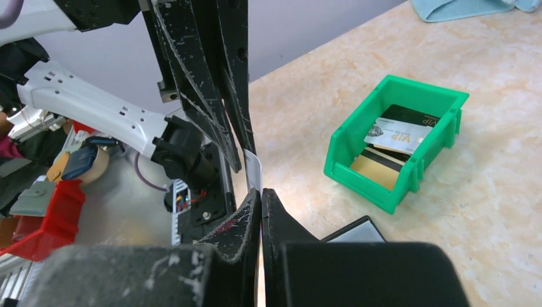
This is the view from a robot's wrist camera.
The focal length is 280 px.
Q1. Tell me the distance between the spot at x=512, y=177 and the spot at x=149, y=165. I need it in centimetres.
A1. 69.3

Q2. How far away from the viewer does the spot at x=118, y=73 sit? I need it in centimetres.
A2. 68.0

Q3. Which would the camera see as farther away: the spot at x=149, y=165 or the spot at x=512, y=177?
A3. spot at x=149, y=165

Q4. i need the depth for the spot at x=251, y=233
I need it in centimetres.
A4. 8.8

